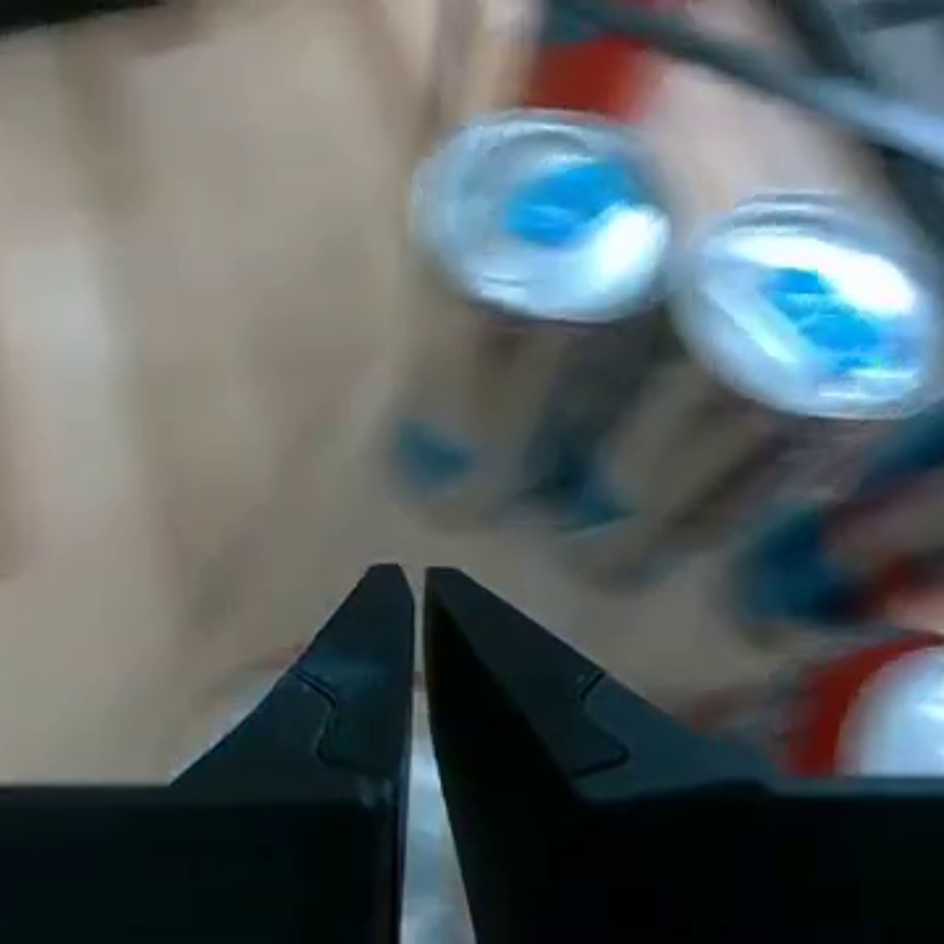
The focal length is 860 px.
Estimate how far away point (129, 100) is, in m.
0.413
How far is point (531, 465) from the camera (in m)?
0.239
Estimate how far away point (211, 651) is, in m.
0.272
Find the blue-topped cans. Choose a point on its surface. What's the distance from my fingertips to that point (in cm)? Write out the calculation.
Where the fingertips would meet: pixel (432, 610), depth ≈ 10.9 cm
Blue-topped cans: pixel (819, 300), depth ≈ 16.6 cm
Ahead = object depth - fingertip depth = 16.6 - 10.9 = 5.7 cm
Right of the fingertips ≈ 8.1 cm
Down from the fingertips ≈ -5.1 cm
Straight-line distance = √(ahead² + right² + down²) = √(5.7² + 8.1² + (-5.1)²) = 11.1 cm
